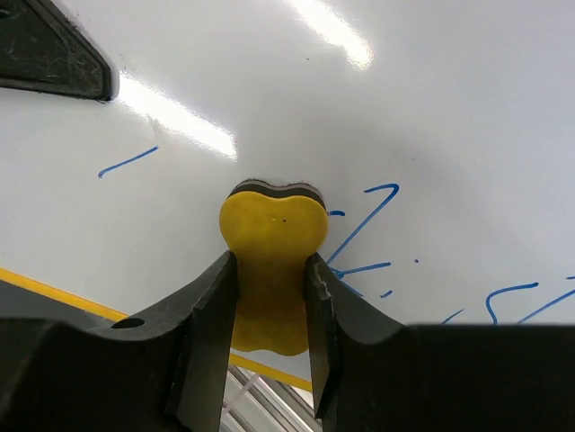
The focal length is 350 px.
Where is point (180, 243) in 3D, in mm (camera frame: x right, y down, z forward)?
(-48, 10, 158)

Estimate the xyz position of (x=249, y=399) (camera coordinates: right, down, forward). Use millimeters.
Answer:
(-30, 137, 270)

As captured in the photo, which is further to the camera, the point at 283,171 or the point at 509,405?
the point at 283,171

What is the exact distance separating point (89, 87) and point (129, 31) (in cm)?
2.5

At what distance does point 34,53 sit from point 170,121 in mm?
47

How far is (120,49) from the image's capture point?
0.127 m

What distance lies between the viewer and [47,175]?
14.2 centimetres

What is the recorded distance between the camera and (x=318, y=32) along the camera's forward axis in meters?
0.125

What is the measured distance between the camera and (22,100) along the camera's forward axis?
0.133m

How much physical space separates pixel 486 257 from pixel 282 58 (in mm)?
130

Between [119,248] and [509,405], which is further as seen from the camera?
[119,248]

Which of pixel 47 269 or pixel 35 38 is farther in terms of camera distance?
pixel 47 269

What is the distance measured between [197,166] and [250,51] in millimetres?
49

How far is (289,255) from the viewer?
13.3 centimetres

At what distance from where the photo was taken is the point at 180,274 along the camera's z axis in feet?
0.535

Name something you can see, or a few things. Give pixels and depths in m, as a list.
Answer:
- small yellow eraser (272,270): 0.135 m

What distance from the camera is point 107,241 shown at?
0.156m

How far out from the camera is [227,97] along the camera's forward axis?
13.4cm
